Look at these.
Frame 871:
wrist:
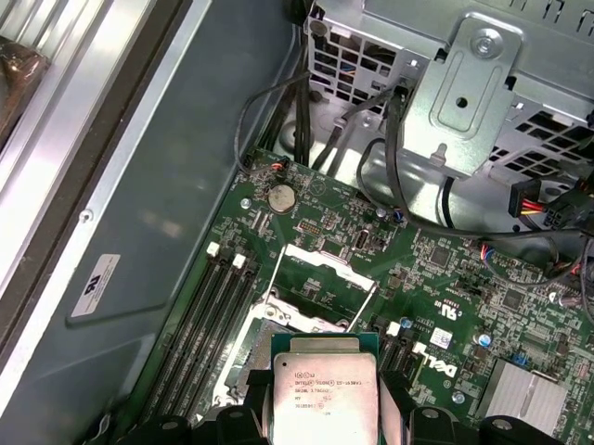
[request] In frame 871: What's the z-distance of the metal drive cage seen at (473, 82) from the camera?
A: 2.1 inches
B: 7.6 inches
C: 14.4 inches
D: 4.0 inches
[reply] B
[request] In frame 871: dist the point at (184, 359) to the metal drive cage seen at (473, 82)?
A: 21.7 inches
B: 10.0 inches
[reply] B
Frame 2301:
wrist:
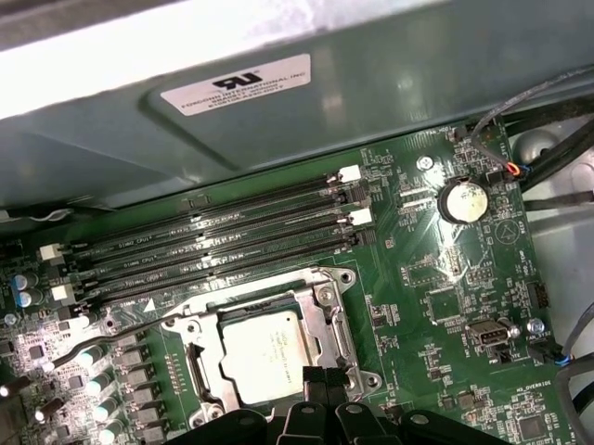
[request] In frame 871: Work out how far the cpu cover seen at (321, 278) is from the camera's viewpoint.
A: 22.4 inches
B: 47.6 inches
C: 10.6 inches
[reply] C
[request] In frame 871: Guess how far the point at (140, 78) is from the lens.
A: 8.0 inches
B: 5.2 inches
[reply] B
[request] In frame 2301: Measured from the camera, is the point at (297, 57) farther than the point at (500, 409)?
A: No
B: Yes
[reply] A
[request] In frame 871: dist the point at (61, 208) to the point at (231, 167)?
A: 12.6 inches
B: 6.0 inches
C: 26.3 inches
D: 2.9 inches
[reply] B
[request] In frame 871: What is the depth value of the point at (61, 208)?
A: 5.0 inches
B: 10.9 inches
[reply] A
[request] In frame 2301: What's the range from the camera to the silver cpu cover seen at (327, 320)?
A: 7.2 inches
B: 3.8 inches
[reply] A
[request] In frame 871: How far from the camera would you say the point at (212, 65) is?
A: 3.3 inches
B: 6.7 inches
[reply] B
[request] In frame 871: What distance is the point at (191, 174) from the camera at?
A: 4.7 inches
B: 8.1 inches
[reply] B
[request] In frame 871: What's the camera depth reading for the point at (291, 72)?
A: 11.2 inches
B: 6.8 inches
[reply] A
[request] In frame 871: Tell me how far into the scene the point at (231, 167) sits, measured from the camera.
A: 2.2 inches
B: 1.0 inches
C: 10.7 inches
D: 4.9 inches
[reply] C
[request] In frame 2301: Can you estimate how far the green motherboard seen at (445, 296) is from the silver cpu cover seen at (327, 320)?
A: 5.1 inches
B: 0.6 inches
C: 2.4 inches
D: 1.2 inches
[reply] C
